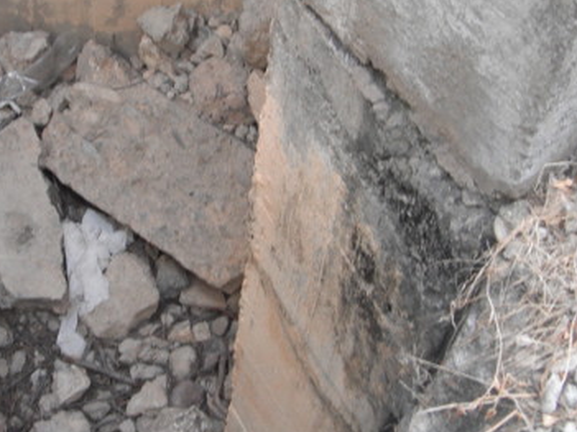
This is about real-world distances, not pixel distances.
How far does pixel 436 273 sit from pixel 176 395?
1.57m

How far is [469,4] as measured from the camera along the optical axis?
5.86 feet

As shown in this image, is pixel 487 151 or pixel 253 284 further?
pixel 253 284

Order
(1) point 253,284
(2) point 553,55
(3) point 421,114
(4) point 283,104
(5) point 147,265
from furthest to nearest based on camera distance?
(5) point 147,265
(1) point 253,284
(4) point 283,104
(3) point 421,114
(2) point 553,55

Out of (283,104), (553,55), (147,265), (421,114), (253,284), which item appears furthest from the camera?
(147,265)

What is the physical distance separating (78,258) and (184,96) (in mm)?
651

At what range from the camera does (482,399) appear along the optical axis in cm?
179

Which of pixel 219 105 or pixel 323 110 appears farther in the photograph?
pixel 219 105

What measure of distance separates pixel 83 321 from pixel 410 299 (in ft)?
5.39

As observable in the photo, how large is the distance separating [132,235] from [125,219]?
3.6 inches

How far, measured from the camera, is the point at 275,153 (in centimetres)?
251

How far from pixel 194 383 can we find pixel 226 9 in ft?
4.12

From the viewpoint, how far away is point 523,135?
1.81 m

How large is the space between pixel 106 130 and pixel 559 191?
2111 mm

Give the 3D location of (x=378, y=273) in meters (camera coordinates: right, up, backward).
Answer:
(0.17, -0.11, -2.26)

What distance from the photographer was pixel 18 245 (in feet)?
11.8

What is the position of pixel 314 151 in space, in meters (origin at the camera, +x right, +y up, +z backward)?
(0.05, 0.13, -2.34)

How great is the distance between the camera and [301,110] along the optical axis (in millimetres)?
2351

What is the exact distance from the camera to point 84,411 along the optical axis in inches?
135

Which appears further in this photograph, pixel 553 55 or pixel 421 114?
pixel 421 114

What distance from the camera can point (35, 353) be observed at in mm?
3530

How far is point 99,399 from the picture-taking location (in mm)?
3459

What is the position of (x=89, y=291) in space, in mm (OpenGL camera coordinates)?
(-623, -238, -3585)
